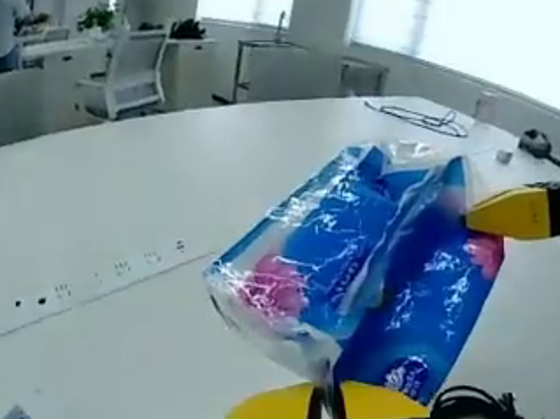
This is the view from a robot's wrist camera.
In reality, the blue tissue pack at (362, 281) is 4.0 in wide.
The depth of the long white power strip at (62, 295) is 13.2 in.
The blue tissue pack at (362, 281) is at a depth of 5.4 in.
